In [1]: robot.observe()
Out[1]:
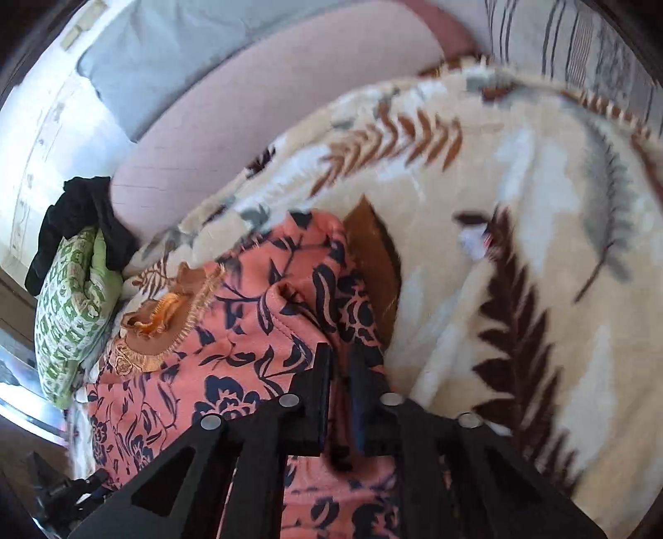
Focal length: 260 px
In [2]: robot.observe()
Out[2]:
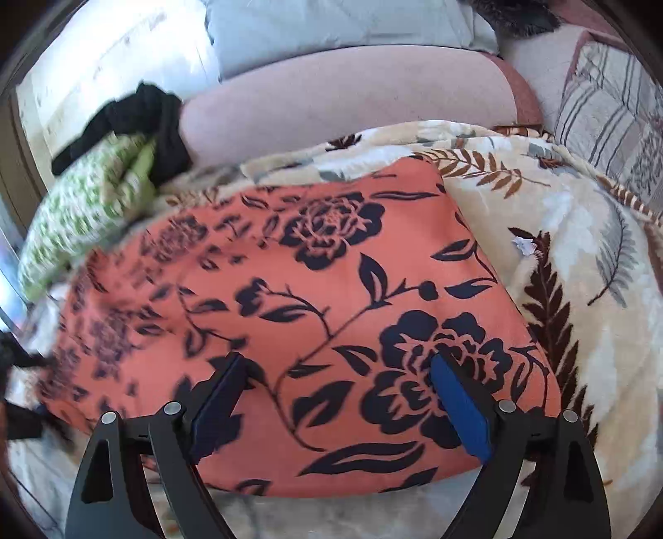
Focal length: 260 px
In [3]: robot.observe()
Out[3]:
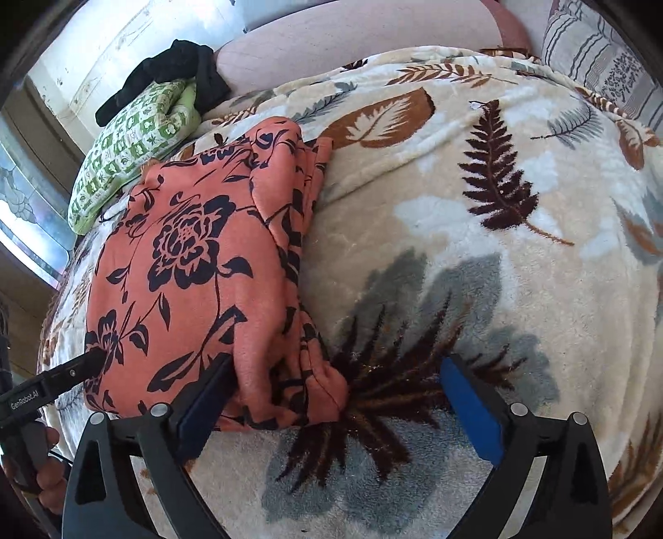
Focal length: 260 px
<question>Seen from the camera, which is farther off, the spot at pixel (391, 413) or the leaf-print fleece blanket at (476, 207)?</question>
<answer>The farther one is the leaf-print fleece blanket at (476, 207).</answer>
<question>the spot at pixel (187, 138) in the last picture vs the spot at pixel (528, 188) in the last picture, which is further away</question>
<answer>It's the spot at pixel (187, 138) in the last picture.</answer>
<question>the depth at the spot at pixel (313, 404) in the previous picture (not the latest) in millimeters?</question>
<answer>I'd estimate 104 mm.</answer>
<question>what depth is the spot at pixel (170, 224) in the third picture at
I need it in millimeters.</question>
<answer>The camera is 152 mm from the spot at pixel (170, 224) in the third picture.</answer>
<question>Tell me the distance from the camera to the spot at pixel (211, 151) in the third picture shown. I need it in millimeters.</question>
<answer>Close to 186 mm.</answer>
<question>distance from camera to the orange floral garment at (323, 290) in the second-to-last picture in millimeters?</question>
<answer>Estimated at 143 mm.</answer>
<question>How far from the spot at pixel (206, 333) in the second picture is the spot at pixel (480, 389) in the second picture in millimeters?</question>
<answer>Roughly 142 mm.</answer>
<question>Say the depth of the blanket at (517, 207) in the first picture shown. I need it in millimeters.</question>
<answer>132 mm.</answer>
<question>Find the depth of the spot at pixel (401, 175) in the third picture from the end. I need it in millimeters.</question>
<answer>About 194 mm from the camera.</answer>
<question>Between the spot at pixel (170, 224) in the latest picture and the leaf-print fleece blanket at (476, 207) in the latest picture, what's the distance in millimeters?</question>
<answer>That's roughly 212 mm.</answer>
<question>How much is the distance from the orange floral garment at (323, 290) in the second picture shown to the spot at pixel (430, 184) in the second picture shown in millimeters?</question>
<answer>Roughly 123 mm in a straight line.</answer>
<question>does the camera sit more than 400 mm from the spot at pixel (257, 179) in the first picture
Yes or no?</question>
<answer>no</answer>
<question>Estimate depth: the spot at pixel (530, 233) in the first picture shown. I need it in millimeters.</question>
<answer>Somewhere near 123 mm.</answer>
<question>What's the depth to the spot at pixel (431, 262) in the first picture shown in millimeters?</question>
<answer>It's roughly 150 mm from the lens.</answer>
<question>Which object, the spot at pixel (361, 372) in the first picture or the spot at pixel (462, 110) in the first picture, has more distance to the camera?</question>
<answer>The spot at pixel (462, 110) in the first picture is farther.</answer>
